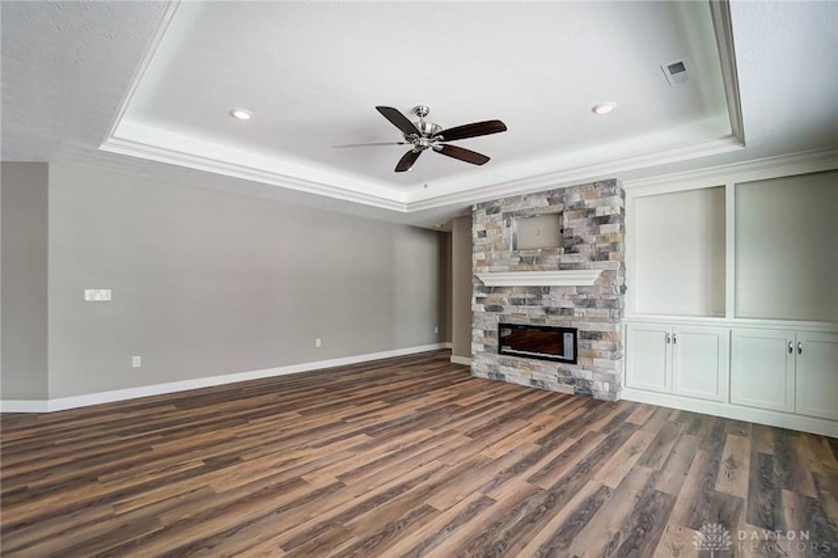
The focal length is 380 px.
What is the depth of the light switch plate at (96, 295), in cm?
422.3
